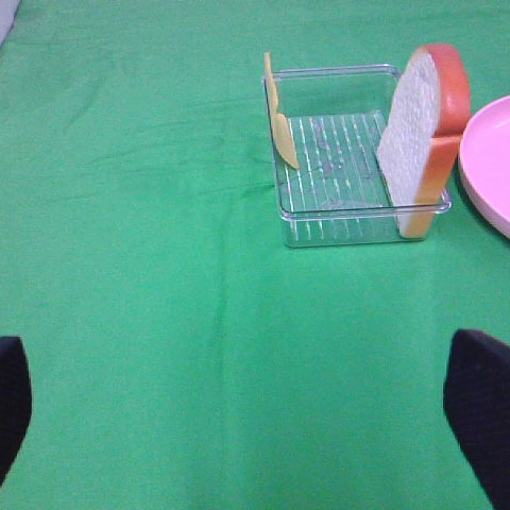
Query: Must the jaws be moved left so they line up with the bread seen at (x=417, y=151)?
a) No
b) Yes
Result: a) No
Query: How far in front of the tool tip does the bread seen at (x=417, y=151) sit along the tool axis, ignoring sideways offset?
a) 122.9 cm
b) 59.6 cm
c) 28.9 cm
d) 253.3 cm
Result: c) 28.9 cm
